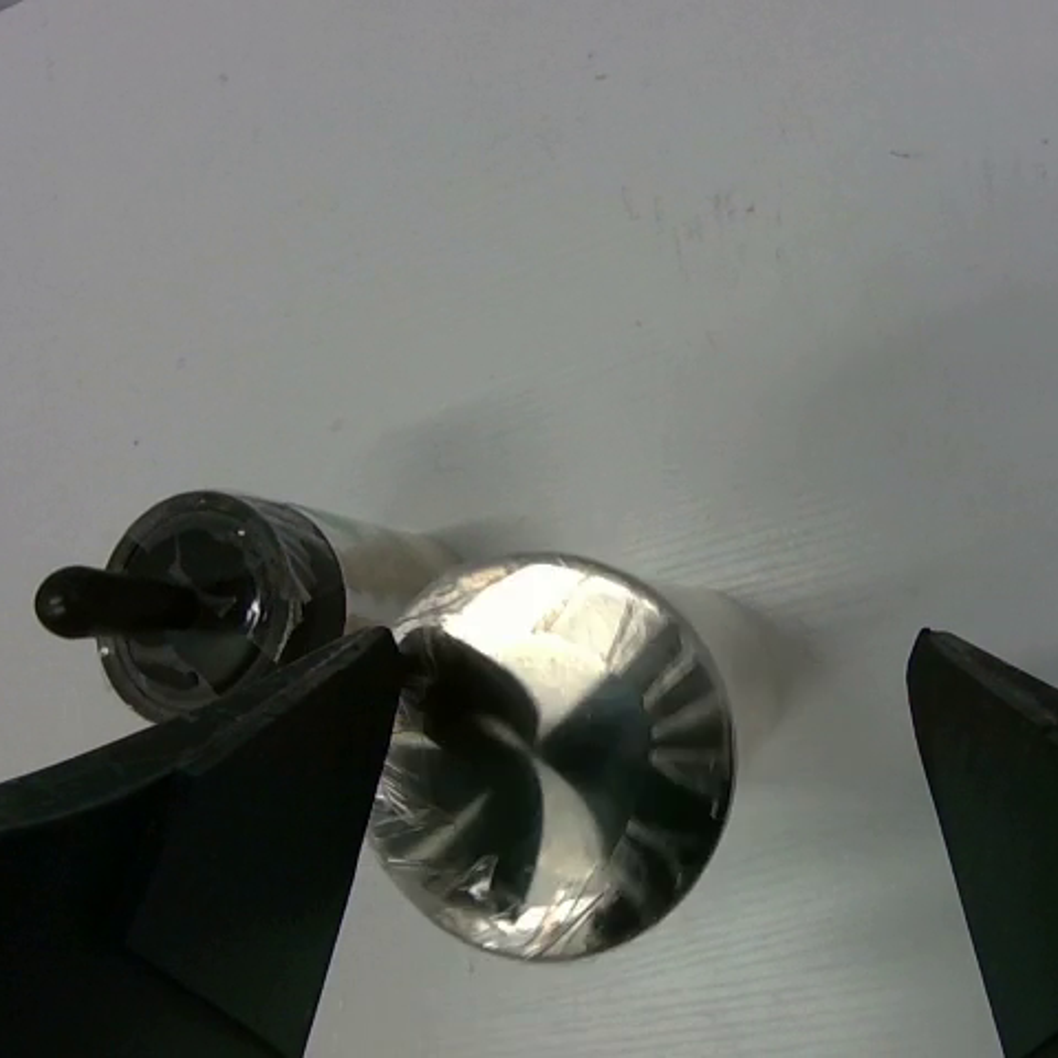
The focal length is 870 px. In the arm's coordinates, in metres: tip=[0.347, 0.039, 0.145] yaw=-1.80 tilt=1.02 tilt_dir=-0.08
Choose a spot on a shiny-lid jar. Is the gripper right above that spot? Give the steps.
Shiny-lid jar: at (558, 750)
Where the gripper would land: (649, 647)
Error right in the picture ~ -0.014 m
Error up in the picture ~ -0.017 m
Picture right, in the arm's axes = (cos(yaw), sin(yaw)) = (cos(-1.80), sin(-1.80)) = (-0.227, -0.974)
Picture up, in the arm's axes = (-sin(yaw), cos(yaw)) = (0.974, -0.227)
Move = error right * picture right + error up * picture up = -0.014 * (-0.227, -0.974) + (-0.017) * (0.974, -0.227) = (-0.013, 0.017) m
Target = tip + move = (0.347, 0.039) + (-0.013, 0.017) = (0.334, 0.056) m
Distance to move = sqrt((-0.013)**2 + 0.017**2) = 0.021 m
Lined up (within 0.02 m)? 0.021 >= 0.02, so no
